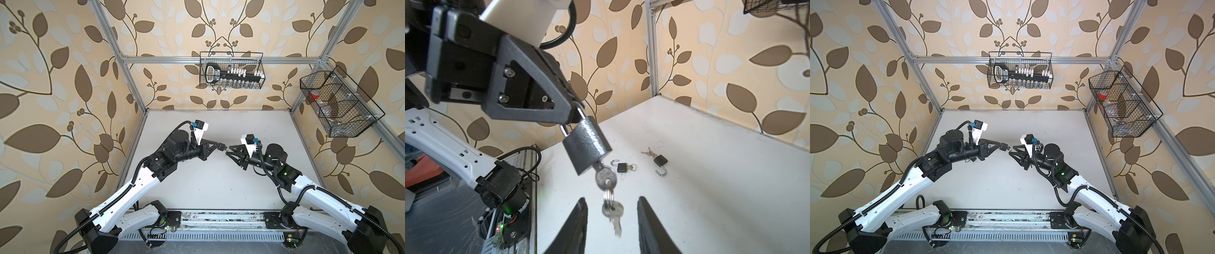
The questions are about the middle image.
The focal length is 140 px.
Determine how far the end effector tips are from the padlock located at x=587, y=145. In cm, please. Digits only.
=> 4.0
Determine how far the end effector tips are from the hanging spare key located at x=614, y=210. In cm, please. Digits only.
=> 0.4
